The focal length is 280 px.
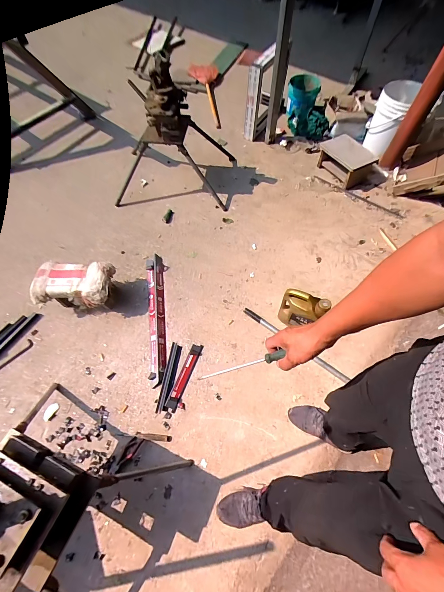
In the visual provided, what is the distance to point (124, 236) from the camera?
1.568 m

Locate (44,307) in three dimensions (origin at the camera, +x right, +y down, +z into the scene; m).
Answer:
(-0.872, 0.055, 1.371)

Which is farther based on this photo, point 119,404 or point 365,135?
point 365,135

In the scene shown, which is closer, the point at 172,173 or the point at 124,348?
the point at 124,348

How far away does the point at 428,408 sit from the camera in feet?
1.315

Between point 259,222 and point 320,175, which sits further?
point 320,175

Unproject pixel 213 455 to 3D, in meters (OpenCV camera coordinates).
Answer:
(-0.035, 0.627, 1.101)

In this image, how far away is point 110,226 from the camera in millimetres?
1596

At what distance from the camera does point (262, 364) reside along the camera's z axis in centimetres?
125.9

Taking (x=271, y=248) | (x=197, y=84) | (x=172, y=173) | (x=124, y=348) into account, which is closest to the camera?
(x=124, y=348)

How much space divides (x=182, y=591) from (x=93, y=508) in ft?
1.332

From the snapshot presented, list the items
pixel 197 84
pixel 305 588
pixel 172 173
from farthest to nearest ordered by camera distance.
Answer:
pixel 197 84 → pixel 172 173 → pixel 305 588

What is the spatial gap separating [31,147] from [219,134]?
128.5cm

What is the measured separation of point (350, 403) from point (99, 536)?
39.55 inches

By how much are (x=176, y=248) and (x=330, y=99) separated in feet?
6.289

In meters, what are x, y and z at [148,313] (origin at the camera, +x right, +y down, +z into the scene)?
(-0.360, 0.087, 1.373)

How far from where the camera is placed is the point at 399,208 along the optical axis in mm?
1724

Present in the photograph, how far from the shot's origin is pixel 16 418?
3.816ft

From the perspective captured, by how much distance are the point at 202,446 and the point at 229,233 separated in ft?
3.554

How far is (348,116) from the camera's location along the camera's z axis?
2052 millimetres

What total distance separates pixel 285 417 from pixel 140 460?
1.991 feet

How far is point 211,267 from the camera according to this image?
1.518 meters

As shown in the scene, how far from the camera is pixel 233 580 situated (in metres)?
0.924
